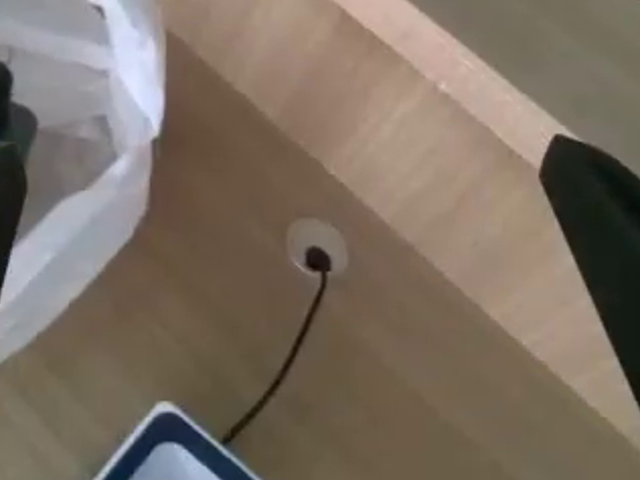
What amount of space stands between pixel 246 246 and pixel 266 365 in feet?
0.324

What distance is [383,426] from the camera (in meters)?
0.504

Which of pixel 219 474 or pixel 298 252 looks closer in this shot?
pixel 219 474

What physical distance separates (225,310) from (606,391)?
1.061 ft

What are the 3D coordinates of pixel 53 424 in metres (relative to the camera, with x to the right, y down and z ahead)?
(-0.162, 0.112, 0.391)

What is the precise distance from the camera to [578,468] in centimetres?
56.7

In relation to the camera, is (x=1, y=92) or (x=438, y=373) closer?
(x=1, y=92)

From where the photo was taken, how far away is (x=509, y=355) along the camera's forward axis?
58.9 cm

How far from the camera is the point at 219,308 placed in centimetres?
48.7

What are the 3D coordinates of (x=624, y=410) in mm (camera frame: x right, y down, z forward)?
(245, 138, 588)

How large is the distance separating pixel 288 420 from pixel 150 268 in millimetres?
145

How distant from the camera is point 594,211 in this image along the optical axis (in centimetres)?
11.3

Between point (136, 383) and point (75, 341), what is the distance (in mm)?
49

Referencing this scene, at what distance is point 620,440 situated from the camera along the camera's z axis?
600 millimetres

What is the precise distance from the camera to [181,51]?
0.601 meters

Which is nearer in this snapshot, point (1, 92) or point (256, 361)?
point (1, 92)

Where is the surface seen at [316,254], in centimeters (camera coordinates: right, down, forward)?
(-0.5, 1.1, 55.5)

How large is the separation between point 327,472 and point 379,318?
13.5 cm

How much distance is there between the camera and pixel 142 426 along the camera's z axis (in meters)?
0.389

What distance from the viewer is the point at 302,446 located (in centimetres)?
46.6

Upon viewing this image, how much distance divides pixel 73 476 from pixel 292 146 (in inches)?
13.15
